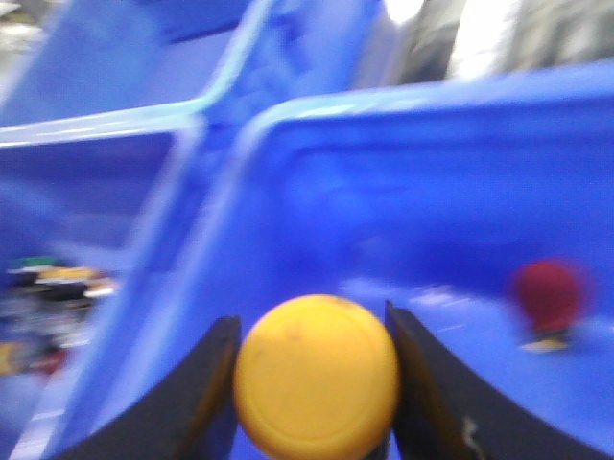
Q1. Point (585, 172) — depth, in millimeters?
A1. Close to 213 millimeters.

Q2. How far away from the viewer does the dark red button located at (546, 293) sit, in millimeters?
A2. It's about 281 millimeters away.

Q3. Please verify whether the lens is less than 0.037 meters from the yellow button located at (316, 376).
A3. no

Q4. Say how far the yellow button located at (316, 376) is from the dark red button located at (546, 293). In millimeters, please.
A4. roughly 235 millimeters

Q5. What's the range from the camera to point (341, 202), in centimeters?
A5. 30.4 centimeters, roughly.

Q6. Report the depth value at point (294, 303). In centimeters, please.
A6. Somewhere near 10.0 centimeters.

